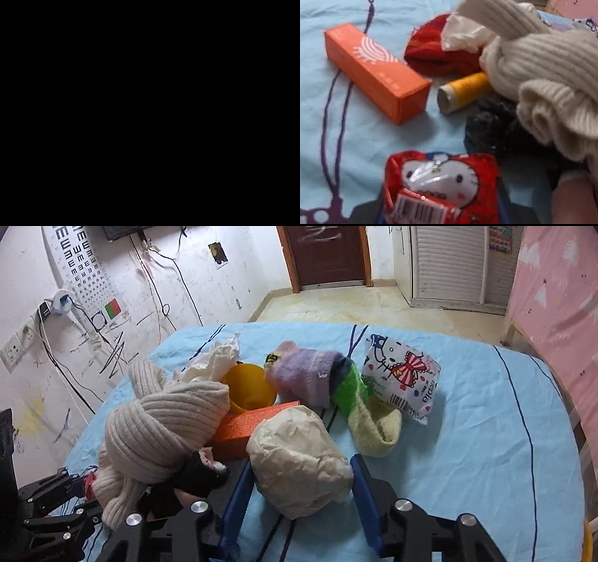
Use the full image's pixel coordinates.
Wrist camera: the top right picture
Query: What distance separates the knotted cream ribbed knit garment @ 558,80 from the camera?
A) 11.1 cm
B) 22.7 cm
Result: A
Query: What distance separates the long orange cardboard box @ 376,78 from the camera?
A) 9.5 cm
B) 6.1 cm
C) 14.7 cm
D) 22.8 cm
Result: C
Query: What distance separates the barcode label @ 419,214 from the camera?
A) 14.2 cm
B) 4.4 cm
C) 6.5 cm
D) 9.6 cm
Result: D
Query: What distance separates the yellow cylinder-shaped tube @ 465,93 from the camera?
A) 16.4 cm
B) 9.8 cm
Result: A
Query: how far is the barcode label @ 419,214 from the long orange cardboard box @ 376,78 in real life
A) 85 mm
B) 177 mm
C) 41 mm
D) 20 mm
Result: A
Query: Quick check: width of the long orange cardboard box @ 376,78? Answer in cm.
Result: 3.1 cm.
